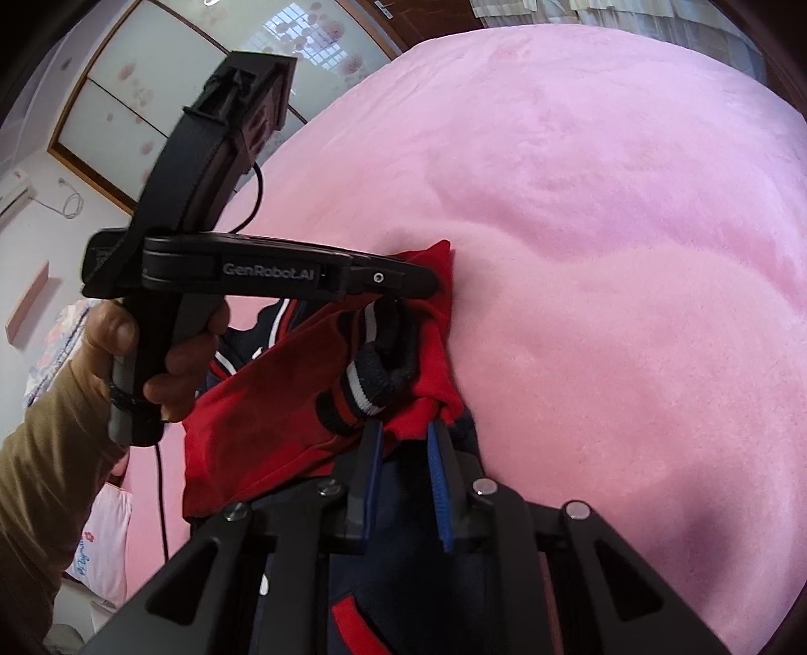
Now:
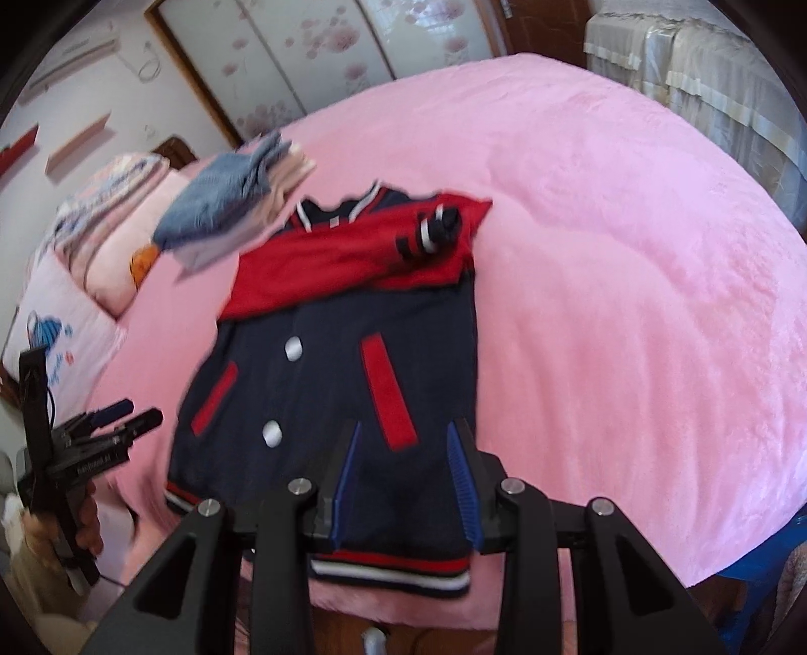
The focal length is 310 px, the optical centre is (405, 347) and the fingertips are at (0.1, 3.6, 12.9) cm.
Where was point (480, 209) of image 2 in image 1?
[440, 266]
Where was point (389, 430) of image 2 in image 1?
out of view
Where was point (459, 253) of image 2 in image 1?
[432, 389]
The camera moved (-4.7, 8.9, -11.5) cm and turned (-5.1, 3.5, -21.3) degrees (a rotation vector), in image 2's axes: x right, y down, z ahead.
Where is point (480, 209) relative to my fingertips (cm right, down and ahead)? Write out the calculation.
Same point in image 1: (440, 266)
Lens distortion: too large to triangulate
Estimated depth ≈ 28.8 cm
Right of the camera ≈ 7.7 cm
Down from the camera ≈ -14.1 cm
Offset = (right, down, depth) − fingertips = (7.7, -14.1, 28.8) − (0.1, 3.6, 12.9) = (7.6, -17.7, 15.9) cm
Would closing now pinch that exact spot? no
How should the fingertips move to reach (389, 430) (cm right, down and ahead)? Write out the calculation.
Same point in image 1: out of view, so can't triangulate
Estimated depth ≈ 18.5 cm
Right of the camera ≈ -1.0 cm
Down from the camera ≈ 5.1 cm
Offset = (right, down, depth) − fingertips = (-1.0, 5.1, 18.5) − (0.1, 3.6, 12.9) = (-1.1, 1.5, 5.6) cm
Would closing now pinch that exact spot? no
